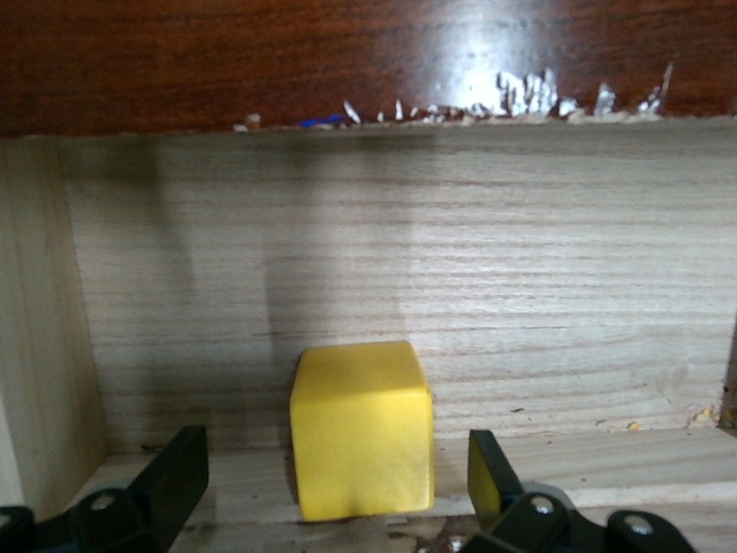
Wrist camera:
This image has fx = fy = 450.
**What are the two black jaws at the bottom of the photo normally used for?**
gripping objects

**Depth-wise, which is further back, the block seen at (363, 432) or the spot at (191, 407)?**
the spot at (191, 407)

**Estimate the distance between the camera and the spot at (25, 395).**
around 15 cm

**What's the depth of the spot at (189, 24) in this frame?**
around 9 cm

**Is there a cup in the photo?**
No, there is no cup in view.

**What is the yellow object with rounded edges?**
It is a yellow block.

